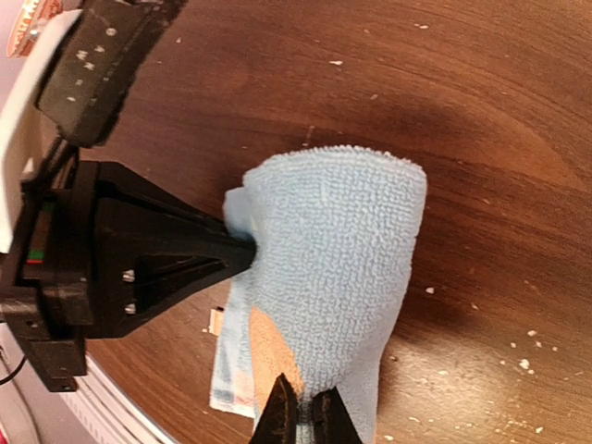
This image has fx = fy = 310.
Can you tell how far the spot at pixel (x=290, y=225) is from the camera? A rough figure will do. Say it as you would aloud.
nine centimetres
Roughly how much farther back than the spot at pixel (x=289, y=407) is the spot at pixel (x=524, y=273)? A rough figure will do. Say it as you would aloud.
four centimetres
i need the depth for the spot at pixel (x=237, y=289)
A rough figure will do. Say it as you would aloud.
sixteen centimetres
how far is it the spot at pixel (x=237, y=289) to the spot at pixel (x=327, y=50)
A rough figure will do. Say it as you would aloud.
thirteen centimetres
I'd like the distance from the camera to the spot at pixel (x=327, y=50). A rough figure will do. Say it as you would aloud.
fourteen centimetres
the camera and the spot at pixel (x=168, y=139) more than 41 centimetres apart? (yes/no)
no
is the spot at pixel (x=236, y=427) closer than 9 centimetres to the camera
(yes/no)
no
Not the pixel distance, the real one: how far is the spot at pixel (x=524, y=273) from the spot at pixel (x=168, y=139)? A rough figure will do. Say it as you would aloud.
twenty-one centimetres
